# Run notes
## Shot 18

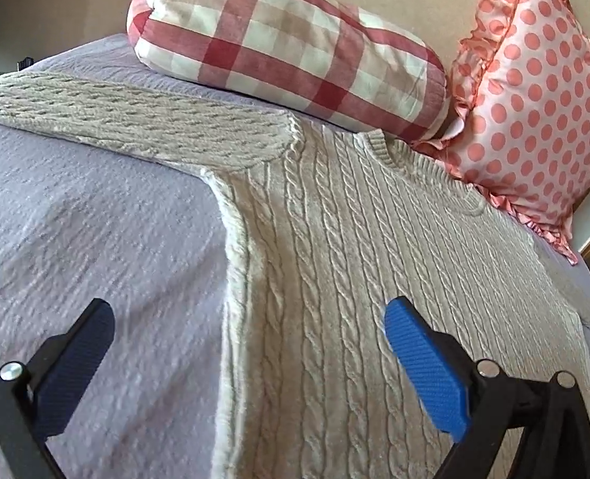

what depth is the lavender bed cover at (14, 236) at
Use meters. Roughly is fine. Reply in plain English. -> The estimated depth of the lavender bed cover at (14, 236) from the camera is 0.13 meters.
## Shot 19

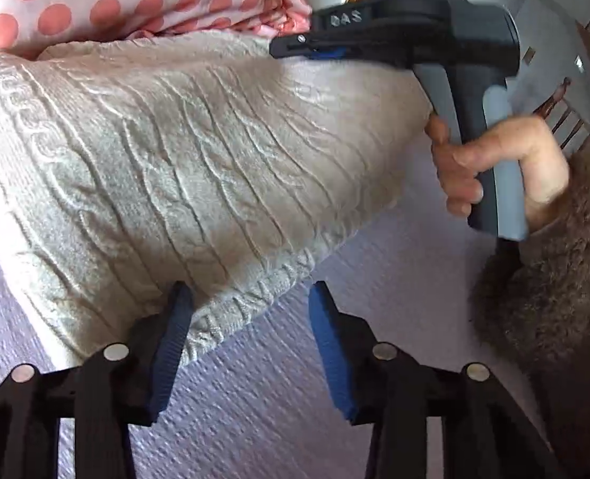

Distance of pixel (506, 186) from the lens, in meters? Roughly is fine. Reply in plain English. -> Pixel (506, 186) has a depth from the camera of 0.15 meters.
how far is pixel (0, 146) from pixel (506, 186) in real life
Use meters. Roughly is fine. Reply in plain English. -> Pixel (506, 186) and pixel (0, 146) sit about 0.24 meters from each other.
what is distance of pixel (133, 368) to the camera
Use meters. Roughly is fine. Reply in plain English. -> The z-distance from the camera to pixel (133, 368) is 0.07 meters.
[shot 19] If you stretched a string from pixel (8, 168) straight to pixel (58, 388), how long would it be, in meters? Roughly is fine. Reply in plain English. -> As the crow flies, pixel (8, 168) to pixel (58, 388) is 0.08 meters.
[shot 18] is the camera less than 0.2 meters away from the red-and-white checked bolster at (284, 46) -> no
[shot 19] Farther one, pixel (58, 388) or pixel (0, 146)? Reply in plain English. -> Comparing pixel (0, 146) and pixel (58, 388), the more distant object is pixel (0, 146).
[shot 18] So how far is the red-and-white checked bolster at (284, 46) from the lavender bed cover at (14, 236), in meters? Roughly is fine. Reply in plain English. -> The real-world distance between the red-and-white checked bolster at (284, 46) and the lavender bed cover at (14, 236) is approximately 0.31 meters.
